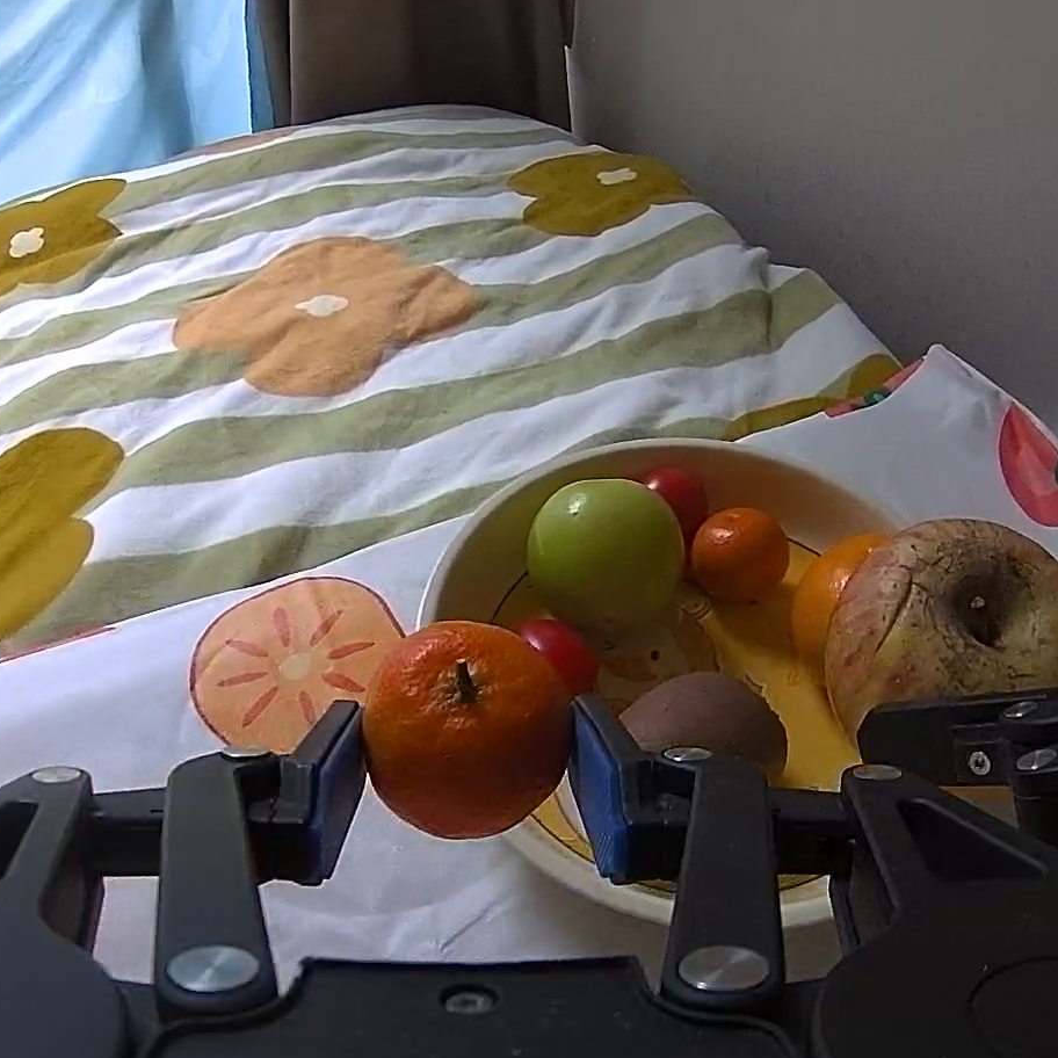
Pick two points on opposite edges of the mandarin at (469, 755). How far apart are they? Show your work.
True span ≈ 3.6 cm
Edge pixels: (459, 840), (485, 625)
Span in the image = √((485 − 459)² + (840 − 625)²) = 217 px
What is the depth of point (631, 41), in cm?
117.1
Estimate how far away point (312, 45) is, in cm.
122.4
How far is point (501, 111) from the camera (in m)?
1.28
